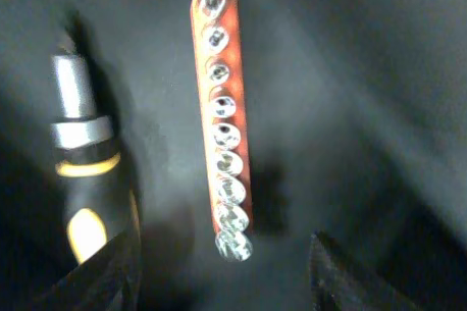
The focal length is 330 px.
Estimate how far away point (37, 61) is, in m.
0.15
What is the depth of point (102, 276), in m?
0.07
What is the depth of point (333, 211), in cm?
18.6
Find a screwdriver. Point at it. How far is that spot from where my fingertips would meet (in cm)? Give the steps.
Where the fingertips would meet: pixel (223, 247), depth: about 9.5 cm
Screwdriver: pixel (99, 208), depth: about 15.4 cm
Ahead = object depth - fingertip depth = 15.4 - 9.5 = 5.9 cm
Right of the fingertips: about -5.8 cm
Down from the fingertips: about 0.4 cm
Distance = sqrt(ahead^2 + right^2 + down^2) = sqrt(5.9^2 + (-5.8)^2 + 0.4^2) = 8.3 cm
